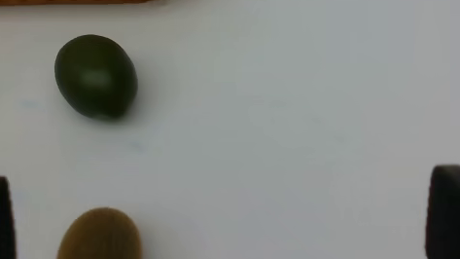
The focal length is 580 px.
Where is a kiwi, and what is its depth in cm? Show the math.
Pixel: (97, 246)
Edge pixels: (60, 244), (141, 244)
Span in the image = 141 − 60 = 81 px
Physical span ≈ 4.9 cm
Depth = focal length × physical span / span in the image = 580 × 4.9 / 81 = 35.1 cm
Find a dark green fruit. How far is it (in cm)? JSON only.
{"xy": [93, 77], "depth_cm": 42.9}
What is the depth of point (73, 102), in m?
0.440
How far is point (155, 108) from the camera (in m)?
0.471
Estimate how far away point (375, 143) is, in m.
0.438
